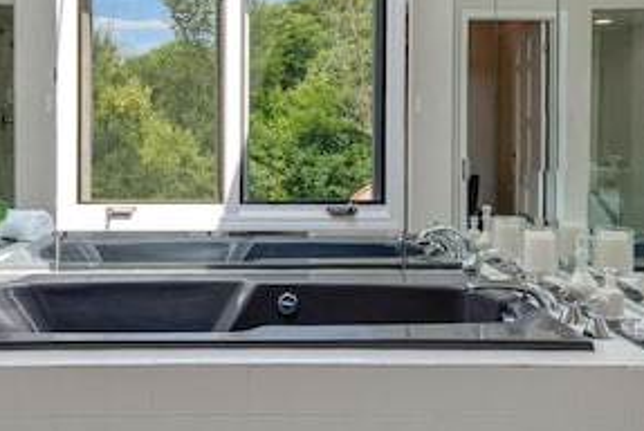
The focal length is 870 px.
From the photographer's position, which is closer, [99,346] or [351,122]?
[99,346]

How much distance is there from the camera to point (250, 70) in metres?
2.83

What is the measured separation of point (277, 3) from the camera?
2.82 m

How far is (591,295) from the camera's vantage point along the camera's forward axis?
243 centimetres

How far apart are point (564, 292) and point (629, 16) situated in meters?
0.79

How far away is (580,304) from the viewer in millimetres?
2333

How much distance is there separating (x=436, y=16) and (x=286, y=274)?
3.23ft

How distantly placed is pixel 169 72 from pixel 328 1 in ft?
1.88

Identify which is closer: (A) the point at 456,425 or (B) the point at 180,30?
(A) the point at 456,425

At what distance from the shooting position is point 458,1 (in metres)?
2.83

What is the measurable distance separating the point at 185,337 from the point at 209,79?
1.08 m

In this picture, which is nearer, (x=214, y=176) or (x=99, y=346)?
(x=99, y=346)

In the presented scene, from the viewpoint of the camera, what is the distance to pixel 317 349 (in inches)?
78.6

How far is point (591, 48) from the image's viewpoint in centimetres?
264

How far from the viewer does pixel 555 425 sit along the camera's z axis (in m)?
1.97

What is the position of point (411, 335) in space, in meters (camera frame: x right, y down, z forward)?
(0.20, 0.27, 2.06)

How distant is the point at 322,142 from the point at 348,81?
0.72 feet

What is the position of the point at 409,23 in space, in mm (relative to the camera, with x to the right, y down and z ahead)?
(284, -631, 2850)

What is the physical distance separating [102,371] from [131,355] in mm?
95

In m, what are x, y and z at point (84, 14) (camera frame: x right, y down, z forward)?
(-0.78, -0.66, 2.78)

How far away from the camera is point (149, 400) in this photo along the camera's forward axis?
1.88m
